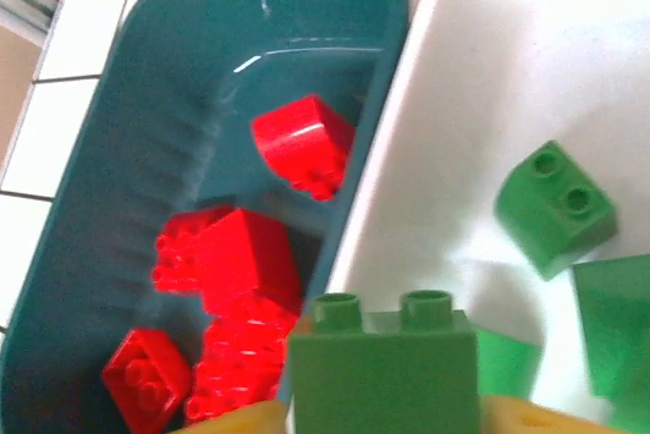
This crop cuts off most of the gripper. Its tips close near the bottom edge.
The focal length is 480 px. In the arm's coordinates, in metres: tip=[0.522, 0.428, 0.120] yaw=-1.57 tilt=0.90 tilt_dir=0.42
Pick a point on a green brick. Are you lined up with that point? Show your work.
Green brick: pixel (384, 418)
Spot straight below the gripper: (382, 424)
Gap right in the picture ≈ 0.008 m
Gap up in the picture ≈ 0.001 m
Picture right, in the arm's axes = (cos(yaw), sin(yaw)) = (cos(-1.57), sin(-1.57)) = (0.001, -1.000)
Picture up, in the arm's axes = (-sin(yaw), cos(yaw)) = (1.000, 0.001)
Move = gap right × picture right + gap up × picture up = 0.008 × (0.001, -1.000) + 0.001 × (1.000, 0.001) = (0.001, -0.008) m
New position = tip + move = (0.522, 0.428) + (0.001, -0.008) = (0.523, 0.420) m
Distance to move = √(0.001² + (-0.008)²) = 0.008 m
Lined up (within 0.02 m)? 0.008 < 0.02, so yes
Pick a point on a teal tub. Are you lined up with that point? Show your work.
Teal tub: pixel (104, 193)
Spot straight below the gripper: (382, 424)
Gap right in the picture ≈ -0.174 m
Gap up in the picture ≈ 0.106 m
Picture right, in the arm's axes = (cos(yaw), sin(yaw)) = (cos(-1.57), sin(-1.57)) = (0.001, -1.000)
Picture up, in the arm's axes = (-sin(yaw), cos(yaw)) = (1.000, 0.001)
Move = gap right × picture right + gap up × picture up = -0.174 × (0.001, -1.000) + 0.106 × (1.000, 0.001) = (0.106, 0.174) m
New position = tip + move = (0.522, 0.428) + (0.106, 0.174) = (0.628, 0.602) m
Distance to move = √(0.106² + 0.174²) = 0.204 m
Lined up (within 0.02 m)? 0.204 ≥ 0.02, so no
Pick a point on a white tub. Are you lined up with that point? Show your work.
White tub: pixel (617, 70)
Spot straight below the gripper: (382, 424)
Gap right in the picture ≈ 0.057 m
Gap up in the picture ≈ 0.122 m
Picture right, in the arm's axes = (cos(yaw), sin(yaw)) = (cos(-1.57), sin(-1.57)) = (0.001, -1.000)
Picture up, in the arm's axes = (-sin(yaw), cos(yaw)) = (1.000, 0.001)
Move = gap right × picture right + gap up × picture up = 0.057 × (0.001, -1.000) + 0.122 × (1.000, 0.001) = (0.122, -0.057) m
New position = tip + move = (0.522, 0.428) + (0.122, -0.057) = (0.644, 0.371) m
Distance to move = √(0.122² + (-0.057)²) = 0.135 m
Lined up (within 0.02 m)? 0.135 ≥ 0.02, so no
